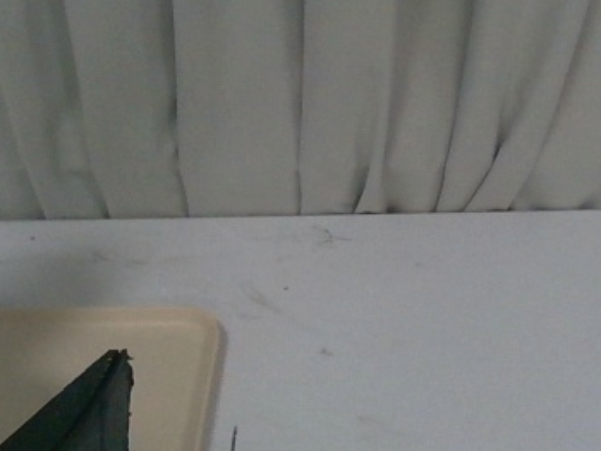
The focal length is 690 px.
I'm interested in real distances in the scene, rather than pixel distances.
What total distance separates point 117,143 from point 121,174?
0.033 meters

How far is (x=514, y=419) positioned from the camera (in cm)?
42.0

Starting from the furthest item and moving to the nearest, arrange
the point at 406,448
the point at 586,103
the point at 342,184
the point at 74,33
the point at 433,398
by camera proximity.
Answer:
the point at 342,184
the point at 586,103
the point at 74,33
the point at 433,398
the point at 406,448

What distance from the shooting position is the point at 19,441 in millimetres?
80

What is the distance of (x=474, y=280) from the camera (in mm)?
538

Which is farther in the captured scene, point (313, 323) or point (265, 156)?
point (265, 156)

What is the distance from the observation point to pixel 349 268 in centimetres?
55.6

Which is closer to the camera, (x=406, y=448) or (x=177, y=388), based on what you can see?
(x=406, y=448)

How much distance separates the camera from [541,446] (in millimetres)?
402

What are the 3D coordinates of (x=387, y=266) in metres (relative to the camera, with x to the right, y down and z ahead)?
(0.071, 0.033, 0.557)

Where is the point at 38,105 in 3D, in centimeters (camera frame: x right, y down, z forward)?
(-20.6, -9.5, 54.1)

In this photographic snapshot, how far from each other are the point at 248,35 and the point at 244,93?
4.9cm

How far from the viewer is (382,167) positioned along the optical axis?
0.575m

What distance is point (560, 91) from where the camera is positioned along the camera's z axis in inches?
20.57

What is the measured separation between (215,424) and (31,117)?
0.949 ft

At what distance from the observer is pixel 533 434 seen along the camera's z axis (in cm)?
41.0

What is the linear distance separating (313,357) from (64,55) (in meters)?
0.295

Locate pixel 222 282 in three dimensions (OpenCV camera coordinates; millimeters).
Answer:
(-61, 45, 546)

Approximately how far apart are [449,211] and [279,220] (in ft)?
0.508

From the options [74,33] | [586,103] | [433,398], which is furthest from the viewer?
[586,103]

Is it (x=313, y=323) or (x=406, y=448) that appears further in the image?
(x=313, y=323)

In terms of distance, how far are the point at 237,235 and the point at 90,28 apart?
20.9 centimetres

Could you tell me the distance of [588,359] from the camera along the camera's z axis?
1.518 feet
